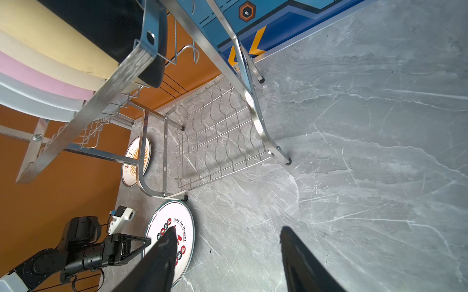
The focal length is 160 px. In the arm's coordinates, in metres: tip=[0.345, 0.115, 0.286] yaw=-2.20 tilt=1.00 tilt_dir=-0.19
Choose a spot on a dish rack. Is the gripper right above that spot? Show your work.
Dish rack: at (223, 141)
Spot straight below the gripper: (307, 220)
Error right in the picture ~ -0.191 m
Error up in the picture ~ 0.194 m
Picture right, in the arm's axes = (cos(yaw), sin(yaw)) = (cos(-2.20), sin(-2.20)) = (-0.589, -0.808)
Picture up, in the arm's axes = (-sin(yaw), cos(yaw)) = (0.808, -0.589)
Move = error right * picture right + error up * picture up = -0.191 * (-0.589, -0.808) + 0.194 * (0.808, -0.589) = (0.269, 0.040) m
Goal = tip + move = (0.345, 0.115) + (0.269, 0.040) = (0.614, 0.155) m
Length of the move = sqrt(0.269**2 + 0.040**2) = 0.272 m
Lined up (within 0.02 m)? 0.272 >= 0.02, so no
